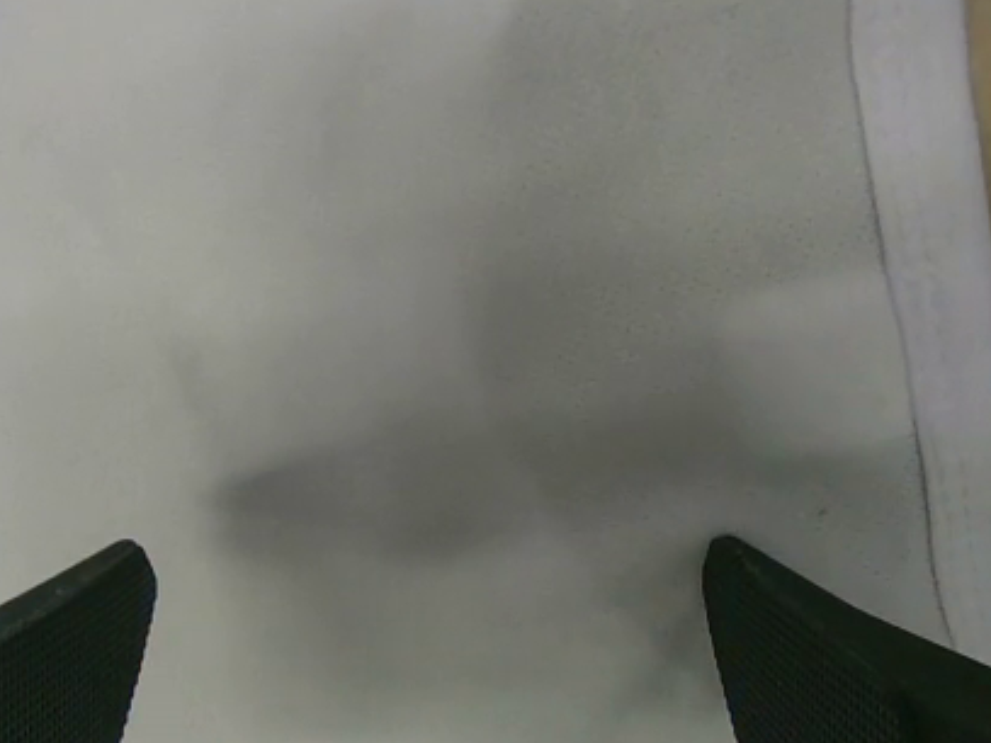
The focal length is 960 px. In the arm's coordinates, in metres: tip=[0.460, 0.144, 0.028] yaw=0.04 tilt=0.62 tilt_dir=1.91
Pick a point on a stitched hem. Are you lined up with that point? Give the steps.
Stitched hem: pixel (929, 287)
Going straight down, the gripper lands at: (437, 537)
Error right in the picture ≈ 0.071 m
Error up in the picture ≈ 0.042 m
Picture right, in the arm's axes = (cos(yaw), sin(yaw)) = (cos(0.04), sin(0.04)) = (0.999, 0.040)
Picture up, in the arm's axes = (-sin(yaw), cos(yaw)) = (-0.040, 0.999)
Move = error right × picture right + error up × picture up = 0.071 × (0.999, 0.040) + 0.042 × (-0.040, 0.999) = (0.069, 0.045) m
Target = tip + move = (0.460, 0.144) + (0.069, 0.045) = (0.529, 0.189) m
Length of the move = √(0.069² + 0.045²) = 0.082 m
Lined up (within 0.02 m)? 0.082 ≥ 0.02, so no
